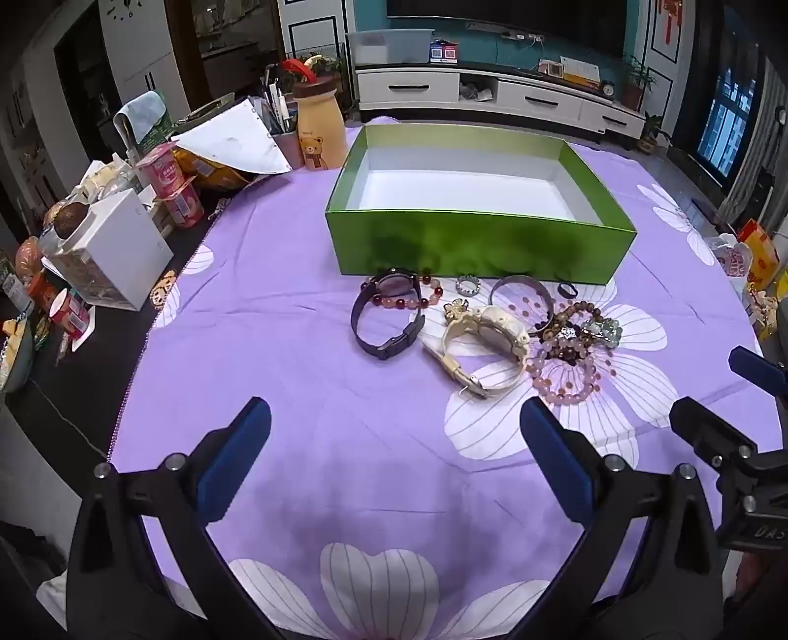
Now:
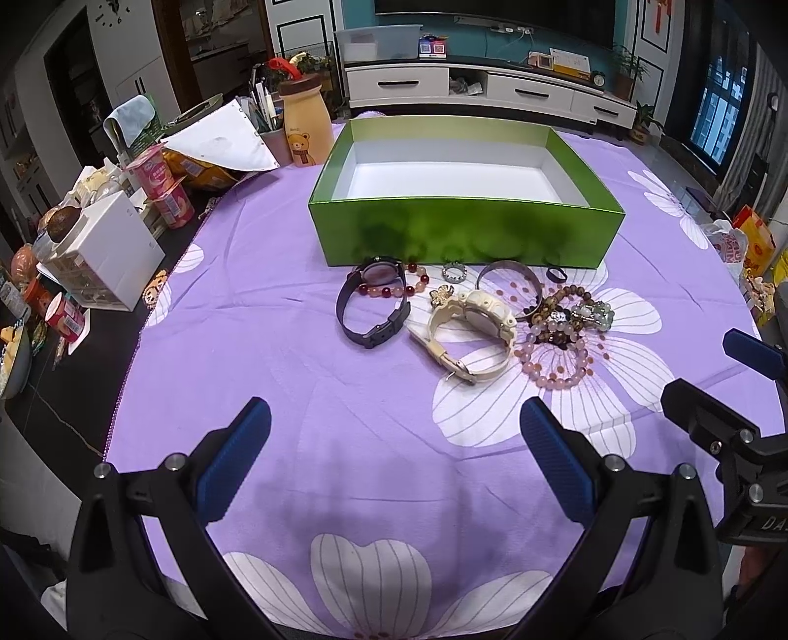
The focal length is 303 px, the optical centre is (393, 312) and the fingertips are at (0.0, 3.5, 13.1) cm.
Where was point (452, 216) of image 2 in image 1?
[465, 230]
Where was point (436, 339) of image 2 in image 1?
[450, 353]
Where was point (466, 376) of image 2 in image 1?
[478, 390]
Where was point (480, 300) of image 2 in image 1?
[496, 316]
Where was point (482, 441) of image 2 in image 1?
[492, 454]
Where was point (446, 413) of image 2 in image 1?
[458, 426]
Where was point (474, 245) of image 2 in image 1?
[486, 259]
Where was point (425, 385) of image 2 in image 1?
[437, 398]
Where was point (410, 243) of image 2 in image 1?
[424, 255]
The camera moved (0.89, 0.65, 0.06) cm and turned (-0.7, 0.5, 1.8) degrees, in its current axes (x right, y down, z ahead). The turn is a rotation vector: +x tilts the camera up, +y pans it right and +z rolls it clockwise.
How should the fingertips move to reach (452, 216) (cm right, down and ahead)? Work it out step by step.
In image 1: (465, 230)
Lens distortion: small
Without the rotation = (465, 230) rotated by (0.7, -0.5, -1.8) degrees = (460, 224)
Parallax in x = 460 − 452 = 8 px, too small to triangulate
Depth by eye ≈ 22.5 cm
Right of the camera ≈ 4.6 cm
Down from the camera ≈ -7.4 cm
Offset = (right, down, depth) − fingertips = (4.6, -7.4, 22.5) − (0.0, 3.5, 13.1) = (4.6, -10.9, 9.4) cm
Would the fingertips close on that exact spot? no
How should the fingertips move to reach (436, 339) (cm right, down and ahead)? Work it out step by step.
In image 1: (450, 353)
Lens distortion: small
Without the rotation = (450, 353) rotated by (0.7, -0.5, -1.8) degrees = (448, 347)
Parallax in x = 448 − 436 = 12 px
Pixels from centre = 448 − 393 = 55 px
Depth = (focal length × move right − pixels from centre × move ahead) ÷ parallax = (303 × 0.89 − 55 × 0.06) ÷ 12 = (269.67 − 3.3) ÷ 12 = 266.37 ÷ 12 = 22.2 cm
Right of the camera = (x − centre x) × depth ÷ focal length = (436 − 393) × 22.2 ÷ 303 = 3.2 cm
Down from the camera = (y − centre y) × depth ÷ focal length = (339 − 312) × 22.2 ÷ 303 = 2.0 cm
Offset = (right, down, depth) − fingertips = (3.2, 2.0, 22.2) − (0.0, 3.5, 13.1) = (3.2, -1.5, 9.1) cm
Would the fingertips close on that exact spot? no
